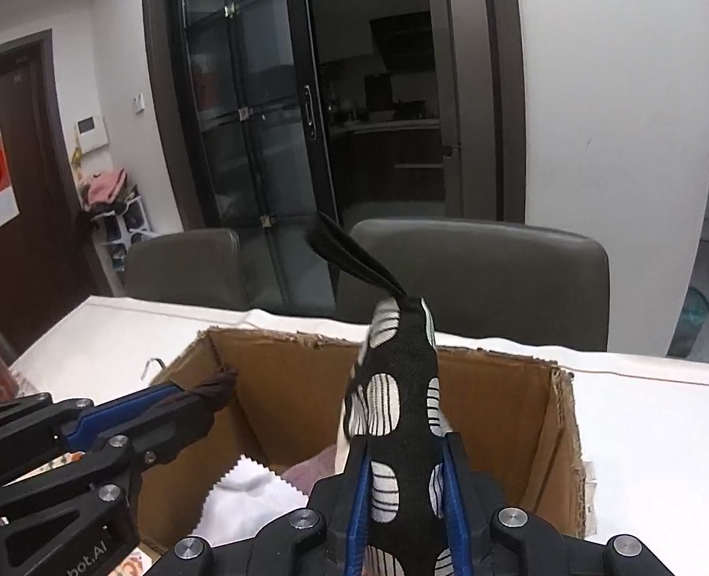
What's the range from the camera to the spot at pixel 313,109?

It's about 52.5 inches away.

Which one is farther, camera-wise: the spot at pixel 400,82 or the spot at pixel 655,192?

The spot at pixel 400,82, it's more distant.

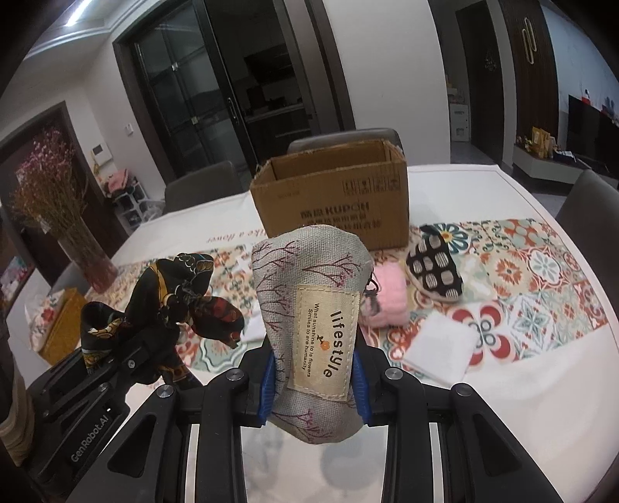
What's the range from the camera to the spot at pixel 296,128?

It's about 118.0 inches away.

Which one is farther, camera-wise: the spot at pixel 190,130 or the spot at pixel 168,339?

The spot at pixel 190,130, it's more distant.

